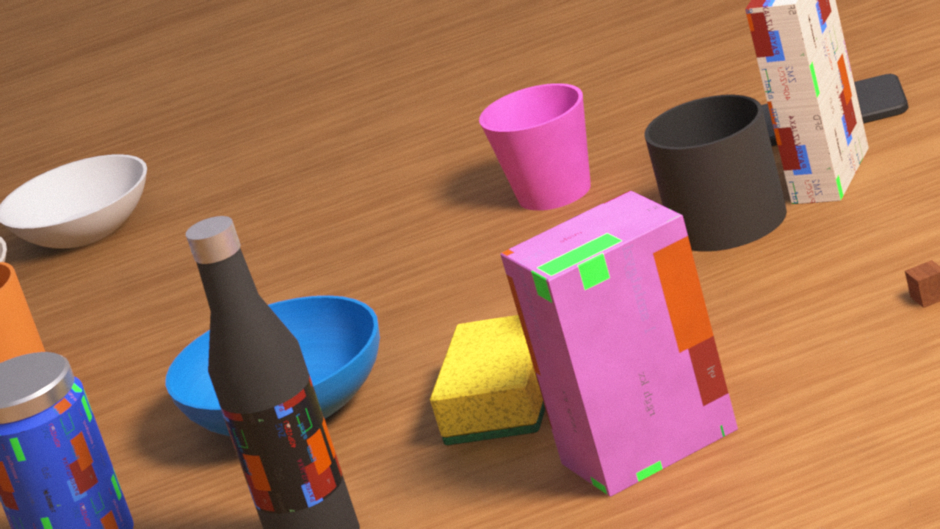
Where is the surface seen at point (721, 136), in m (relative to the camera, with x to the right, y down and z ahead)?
(0.188, -0.096, 2.044)

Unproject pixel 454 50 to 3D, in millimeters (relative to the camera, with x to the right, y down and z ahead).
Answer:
(-14, -197, 2508)

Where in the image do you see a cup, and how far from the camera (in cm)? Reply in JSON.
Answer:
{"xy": [541, 144], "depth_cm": 210.3}

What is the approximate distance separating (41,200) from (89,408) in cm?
61.0

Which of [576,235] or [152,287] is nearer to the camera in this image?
[576,235]

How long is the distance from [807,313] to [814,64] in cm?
20.7

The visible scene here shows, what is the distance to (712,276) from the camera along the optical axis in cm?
196.0

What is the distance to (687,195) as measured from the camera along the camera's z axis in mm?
1981

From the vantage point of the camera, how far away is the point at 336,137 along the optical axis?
2393 millimetres

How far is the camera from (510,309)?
199.9 centimetres

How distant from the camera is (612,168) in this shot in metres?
2.176

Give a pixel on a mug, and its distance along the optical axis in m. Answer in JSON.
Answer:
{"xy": [717, 170], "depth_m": 1.965}

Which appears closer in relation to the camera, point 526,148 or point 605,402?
point 605,402

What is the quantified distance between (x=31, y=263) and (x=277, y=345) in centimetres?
67.7

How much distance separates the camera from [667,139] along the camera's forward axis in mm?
2034

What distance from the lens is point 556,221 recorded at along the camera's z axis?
211.5 centimetres

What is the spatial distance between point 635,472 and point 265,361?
0.245 metres

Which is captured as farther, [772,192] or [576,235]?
[772,192]

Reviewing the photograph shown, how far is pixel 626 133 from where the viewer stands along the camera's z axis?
223.2 cm
